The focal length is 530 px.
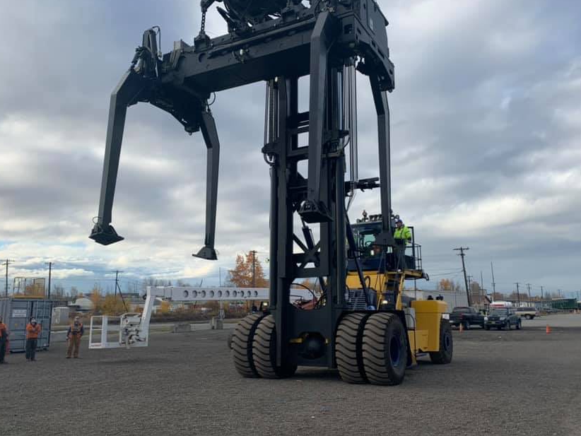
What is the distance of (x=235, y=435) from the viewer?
6.20 meters

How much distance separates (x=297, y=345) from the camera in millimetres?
10878

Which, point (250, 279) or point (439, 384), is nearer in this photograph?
point (439, 384)

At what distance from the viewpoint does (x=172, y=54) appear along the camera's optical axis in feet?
39.4

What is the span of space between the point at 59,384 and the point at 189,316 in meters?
52.0

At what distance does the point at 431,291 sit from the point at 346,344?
52.5 meters

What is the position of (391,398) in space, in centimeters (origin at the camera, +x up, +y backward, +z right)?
(-291, -847, 163)

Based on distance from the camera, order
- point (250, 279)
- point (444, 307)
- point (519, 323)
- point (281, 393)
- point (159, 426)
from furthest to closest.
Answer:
1. point (250, 279)
2. point (519, 323)
3. point (444, 307)
4. point (281, 393)
5. point (159, 426)

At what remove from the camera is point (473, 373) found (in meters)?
11.7

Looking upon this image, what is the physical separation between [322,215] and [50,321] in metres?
16.9

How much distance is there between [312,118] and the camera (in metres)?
9.78

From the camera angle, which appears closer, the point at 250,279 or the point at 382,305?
the point at 382,305

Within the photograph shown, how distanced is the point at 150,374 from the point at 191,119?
608 cm

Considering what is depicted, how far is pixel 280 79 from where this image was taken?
38.9 ft

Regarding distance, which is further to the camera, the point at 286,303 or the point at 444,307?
the point at 444,307

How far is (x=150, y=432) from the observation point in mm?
6415

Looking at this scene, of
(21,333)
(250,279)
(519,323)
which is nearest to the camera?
(21,333)

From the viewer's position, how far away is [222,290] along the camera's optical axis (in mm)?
22877

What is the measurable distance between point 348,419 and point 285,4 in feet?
27.8

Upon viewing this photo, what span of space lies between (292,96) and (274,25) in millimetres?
1722

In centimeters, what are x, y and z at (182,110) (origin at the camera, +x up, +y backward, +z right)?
(257, -1274, -258)

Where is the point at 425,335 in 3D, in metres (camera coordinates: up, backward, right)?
(-3.02, -13.55, 3.47)

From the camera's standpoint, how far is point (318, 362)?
1047cm
